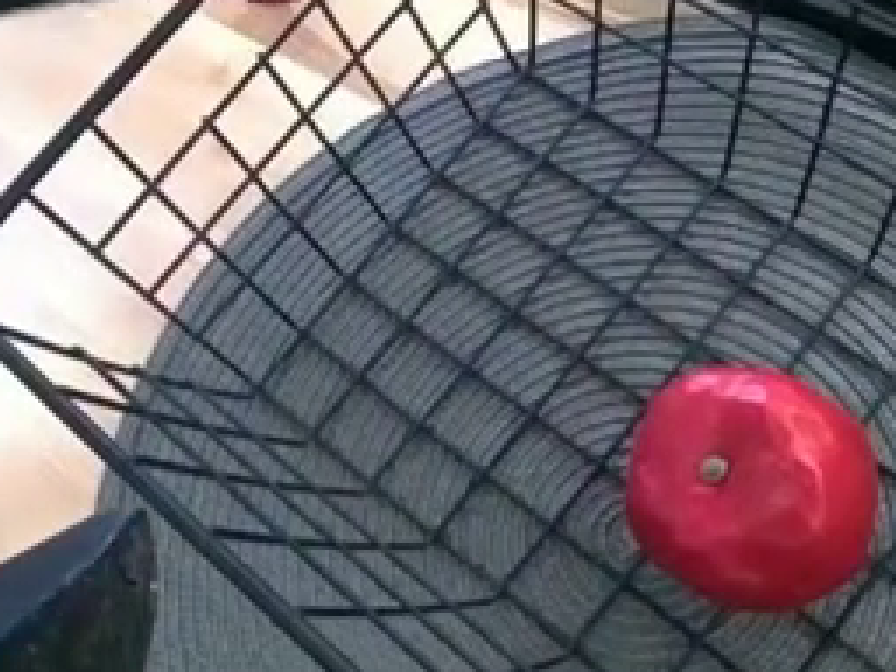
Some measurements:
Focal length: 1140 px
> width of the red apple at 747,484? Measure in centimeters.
6.6 cm.
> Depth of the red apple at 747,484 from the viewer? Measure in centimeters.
29.4 cm.
